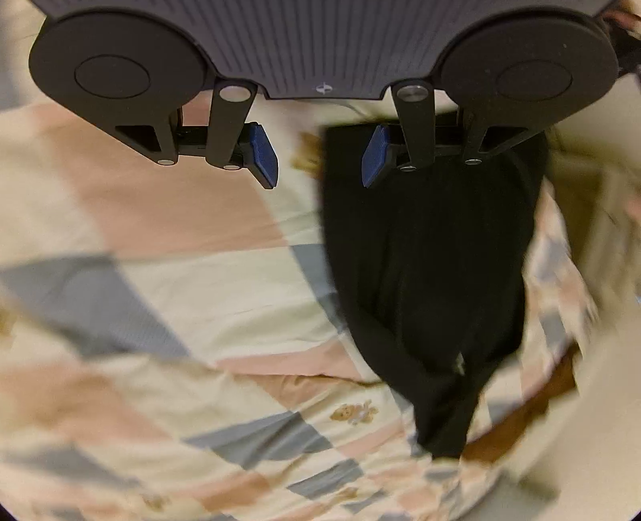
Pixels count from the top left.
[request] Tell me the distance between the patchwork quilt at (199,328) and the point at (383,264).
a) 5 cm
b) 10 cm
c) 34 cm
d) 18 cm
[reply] d
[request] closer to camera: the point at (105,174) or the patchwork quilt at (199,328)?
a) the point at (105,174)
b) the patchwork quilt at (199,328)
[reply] a
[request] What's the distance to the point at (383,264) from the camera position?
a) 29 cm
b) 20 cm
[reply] a
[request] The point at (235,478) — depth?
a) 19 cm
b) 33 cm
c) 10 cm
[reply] b
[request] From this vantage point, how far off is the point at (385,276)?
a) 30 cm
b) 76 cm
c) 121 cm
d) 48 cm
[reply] a
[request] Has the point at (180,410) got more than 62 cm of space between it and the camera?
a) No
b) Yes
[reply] a
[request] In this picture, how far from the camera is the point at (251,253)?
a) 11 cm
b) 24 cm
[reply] b
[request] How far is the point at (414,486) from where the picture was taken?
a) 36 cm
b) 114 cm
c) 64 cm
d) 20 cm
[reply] c
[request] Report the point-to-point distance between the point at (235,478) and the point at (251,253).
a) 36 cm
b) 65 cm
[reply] a
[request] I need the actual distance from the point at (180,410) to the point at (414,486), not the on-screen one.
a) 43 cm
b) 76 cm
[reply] b
